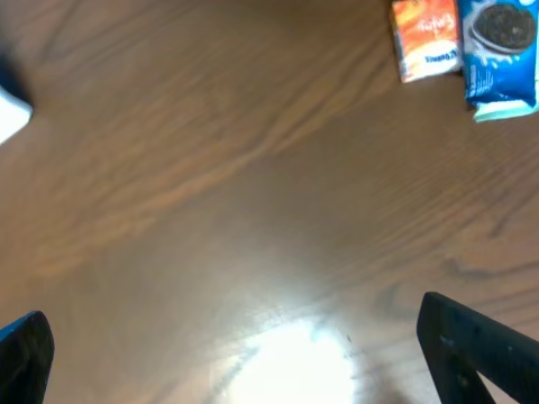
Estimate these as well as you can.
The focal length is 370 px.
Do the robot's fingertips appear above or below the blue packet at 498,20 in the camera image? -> below
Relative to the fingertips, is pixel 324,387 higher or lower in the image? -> lower
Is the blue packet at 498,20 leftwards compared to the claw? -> no
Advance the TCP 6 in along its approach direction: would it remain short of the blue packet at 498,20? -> yes
